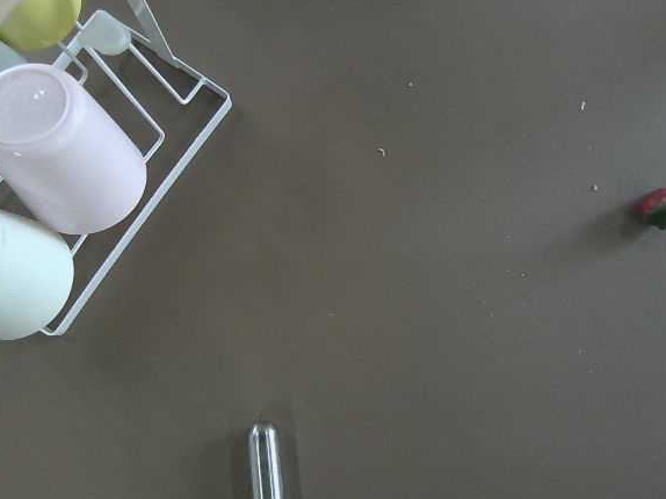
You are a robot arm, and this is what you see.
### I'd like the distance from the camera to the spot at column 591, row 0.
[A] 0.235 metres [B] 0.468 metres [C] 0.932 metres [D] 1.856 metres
B

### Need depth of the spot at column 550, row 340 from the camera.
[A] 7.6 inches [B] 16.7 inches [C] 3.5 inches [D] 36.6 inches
B

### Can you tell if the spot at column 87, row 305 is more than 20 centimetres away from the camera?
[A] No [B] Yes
B

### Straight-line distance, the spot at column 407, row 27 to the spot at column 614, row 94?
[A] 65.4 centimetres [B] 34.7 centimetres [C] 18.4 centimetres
C

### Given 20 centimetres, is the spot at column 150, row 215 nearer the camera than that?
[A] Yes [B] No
B

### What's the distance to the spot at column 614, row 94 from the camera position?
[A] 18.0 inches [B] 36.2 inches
A

